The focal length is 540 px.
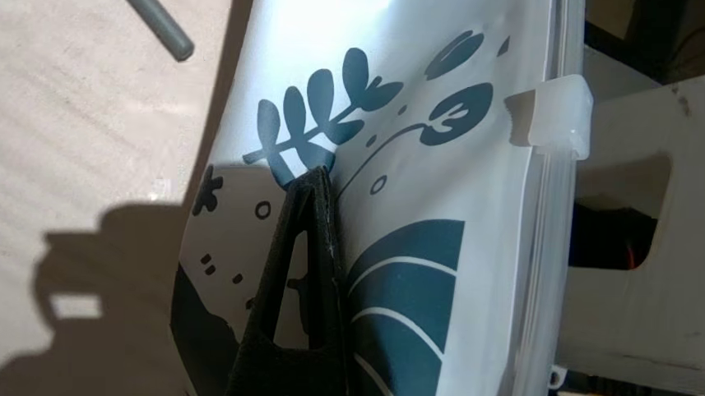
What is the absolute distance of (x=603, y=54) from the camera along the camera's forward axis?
481 millimetres

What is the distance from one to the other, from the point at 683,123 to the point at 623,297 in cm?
8.8

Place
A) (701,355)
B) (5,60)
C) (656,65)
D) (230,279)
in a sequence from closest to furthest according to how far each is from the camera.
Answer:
(230,279) → (5,60) → (701,355) → (656,65)

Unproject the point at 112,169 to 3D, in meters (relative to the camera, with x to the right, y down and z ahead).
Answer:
(-0.099, -0.012, 0.210)

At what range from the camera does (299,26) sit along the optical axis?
0.554ft

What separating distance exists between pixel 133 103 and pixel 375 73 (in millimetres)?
110

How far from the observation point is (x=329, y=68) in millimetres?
169

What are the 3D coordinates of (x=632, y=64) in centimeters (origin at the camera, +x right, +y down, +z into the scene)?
(23.6, -11.4, 49.2)

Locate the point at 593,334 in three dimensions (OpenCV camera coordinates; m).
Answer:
(0.114, 0.066, 0.271)

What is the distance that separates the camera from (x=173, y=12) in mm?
222

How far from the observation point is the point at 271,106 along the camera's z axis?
6.42 inches

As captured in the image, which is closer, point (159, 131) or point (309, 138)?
point (309, 138)

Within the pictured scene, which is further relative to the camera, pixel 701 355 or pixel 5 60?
pixel 701 355

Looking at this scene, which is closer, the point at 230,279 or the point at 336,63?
the point at 230,279

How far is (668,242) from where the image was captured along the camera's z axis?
0.841ft

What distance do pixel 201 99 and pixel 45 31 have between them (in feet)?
0.221

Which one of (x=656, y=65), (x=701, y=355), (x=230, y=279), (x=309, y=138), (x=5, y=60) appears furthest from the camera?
(x=656, y=65)

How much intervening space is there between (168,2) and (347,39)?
0.099m

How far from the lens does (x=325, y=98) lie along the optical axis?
0.167 meters

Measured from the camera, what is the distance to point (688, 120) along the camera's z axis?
0.900ft

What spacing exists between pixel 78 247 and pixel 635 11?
50.5cm

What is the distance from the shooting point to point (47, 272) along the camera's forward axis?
19.8 cm

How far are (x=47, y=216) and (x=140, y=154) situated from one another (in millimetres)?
44
